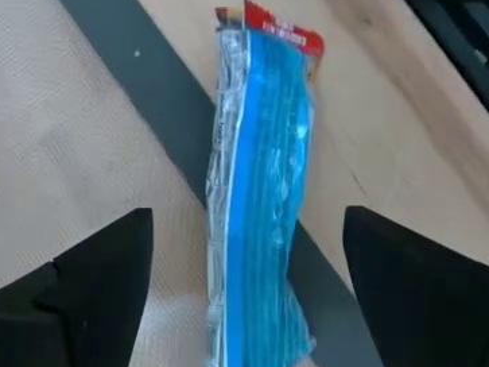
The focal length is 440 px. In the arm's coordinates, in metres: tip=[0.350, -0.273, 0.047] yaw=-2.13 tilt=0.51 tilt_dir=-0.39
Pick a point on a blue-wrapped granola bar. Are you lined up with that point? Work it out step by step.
Blue-wrapped granola bar: pixel (259, 197)
Where the gripper would land: (253, 228)
Offset right in the picture ≈ 0.002 m
Offset up in the picture ≈ 0.010 m
Picture right, in the arm's axes = (cos(yaw), sin(yaw)) = (cos(-2.13), sin(-2.13)) = (-0.531, -0.848)
Picture up, in the arm's axes = (-sin(yaw), cos(yaw)) = (0.848, -0.531)
Move = offset right × picture right + offset up × picture up = 0.002 × (-0.531, -0.848) + 0.010 × (0.848, -0.531) = (0.007, -0.007) m
Target = tip + move = (0.350, -0.273) + (0.007, -0.007) = (0.357, -0.280) m
Distance to move = √(0.007² + (-0.007)²) = 0.010 m
Lined up (within 0.02 m)? 0.010 < 0.02, so yes
